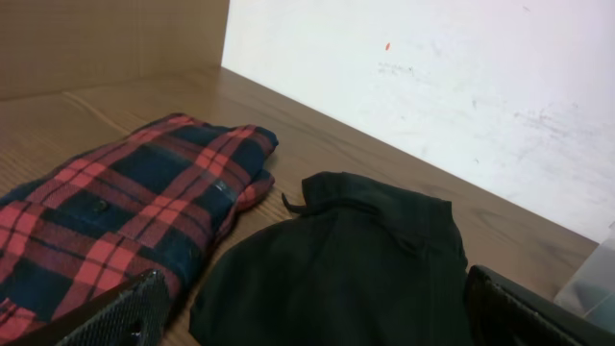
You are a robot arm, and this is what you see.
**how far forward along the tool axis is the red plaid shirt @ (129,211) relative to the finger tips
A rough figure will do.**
13cm

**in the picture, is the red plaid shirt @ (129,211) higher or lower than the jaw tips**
higher

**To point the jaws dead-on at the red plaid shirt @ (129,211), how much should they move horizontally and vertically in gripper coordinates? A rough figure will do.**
left 14cm / down 6cm

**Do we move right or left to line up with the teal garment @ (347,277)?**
right

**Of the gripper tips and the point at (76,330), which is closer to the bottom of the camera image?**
the point at (76,330)

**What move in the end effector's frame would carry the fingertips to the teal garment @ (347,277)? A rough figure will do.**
right 3cm / down 11cm / forward 12cm

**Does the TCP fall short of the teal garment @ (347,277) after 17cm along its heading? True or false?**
false

